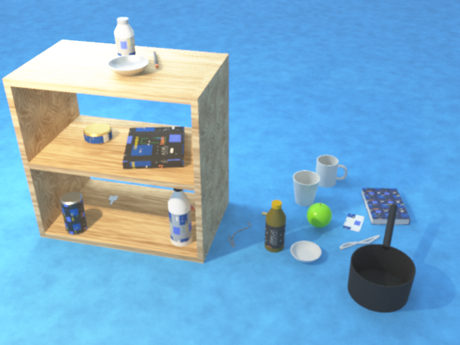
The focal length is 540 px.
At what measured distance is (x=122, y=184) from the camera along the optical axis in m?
1.899

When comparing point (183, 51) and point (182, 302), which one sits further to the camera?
point (183, 51)

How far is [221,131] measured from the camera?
158.5 cm

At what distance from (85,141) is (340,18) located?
8.360 feet

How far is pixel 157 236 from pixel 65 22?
96.02 inches

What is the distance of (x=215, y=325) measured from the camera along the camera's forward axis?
1.376 m

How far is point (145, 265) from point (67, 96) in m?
0.592

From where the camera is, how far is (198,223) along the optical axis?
59.08 inches

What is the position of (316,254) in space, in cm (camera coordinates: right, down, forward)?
(25.8, 24.3, 159.8)

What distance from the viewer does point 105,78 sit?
4.593 feet

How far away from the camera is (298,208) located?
1.806m

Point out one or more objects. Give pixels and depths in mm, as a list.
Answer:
- bottle (275, 228): 1567 mm
- book (381, 205): 1784 mm

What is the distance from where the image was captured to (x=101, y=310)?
1.419 metres

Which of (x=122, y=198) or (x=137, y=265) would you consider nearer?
(x=137, y=265)

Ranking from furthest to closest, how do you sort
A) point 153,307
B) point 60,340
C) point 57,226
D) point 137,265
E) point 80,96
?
point 80,96
point 57,226
point 137,265
point 153,307
point 60,340

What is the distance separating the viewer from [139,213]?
1752 millimetres

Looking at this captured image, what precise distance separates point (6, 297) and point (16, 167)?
704 mm

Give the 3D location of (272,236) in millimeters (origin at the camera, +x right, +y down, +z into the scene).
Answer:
(124, 190, 1587)
